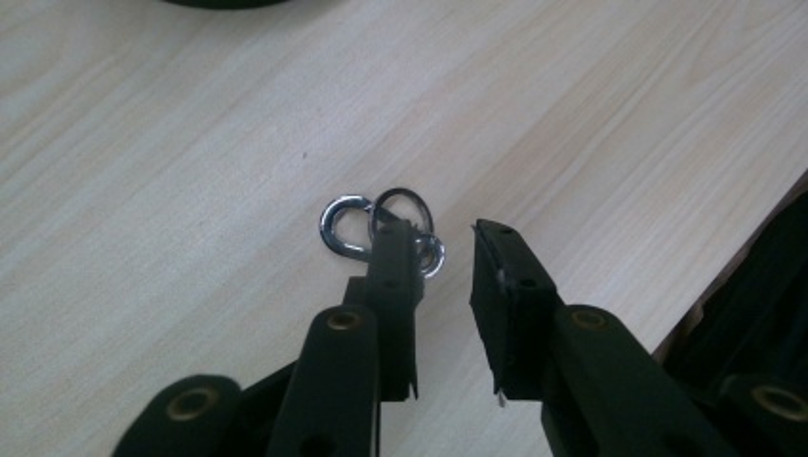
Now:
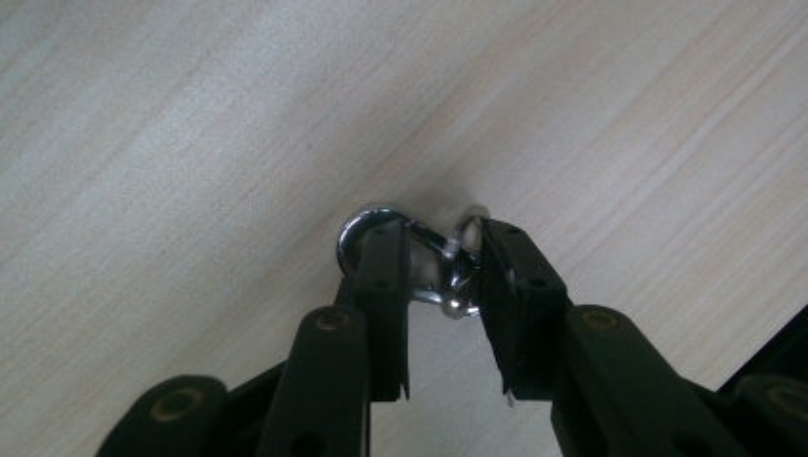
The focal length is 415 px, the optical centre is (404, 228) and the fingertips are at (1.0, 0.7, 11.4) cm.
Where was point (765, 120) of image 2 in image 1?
[647, 131]
